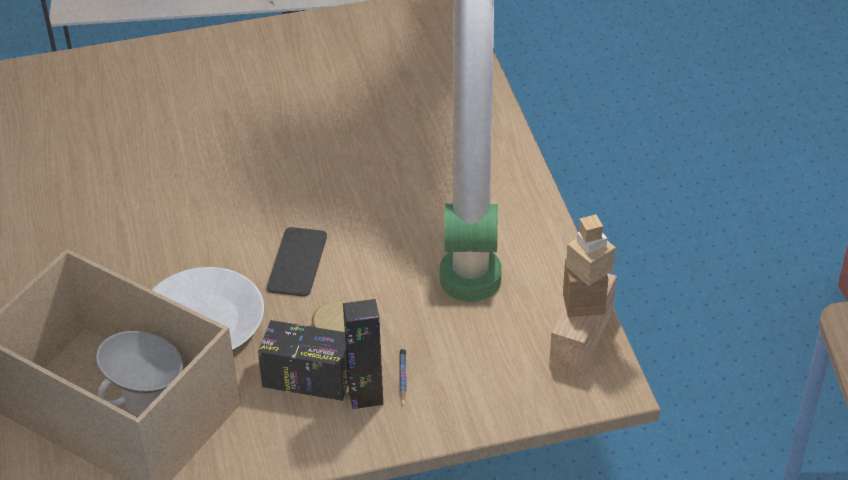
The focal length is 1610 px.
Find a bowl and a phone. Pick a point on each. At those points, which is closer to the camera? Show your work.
Bowl: at (139, 361), depth ≈ 231.6 cm
Phone: at (297, 261), depth ≈ 258.5 cm
Compare the depths: 231.6 < 258.5
Answer: bowl
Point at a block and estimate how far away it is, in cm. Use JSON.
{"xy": [579, 336], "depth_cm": 237.1}
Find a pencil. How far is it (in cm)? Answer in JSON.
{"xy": [402, 374], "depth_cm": 241.3}
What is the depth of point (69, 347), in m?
2.47
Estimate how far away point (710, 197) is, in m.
3.58
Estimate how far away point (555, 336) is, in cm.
237.9
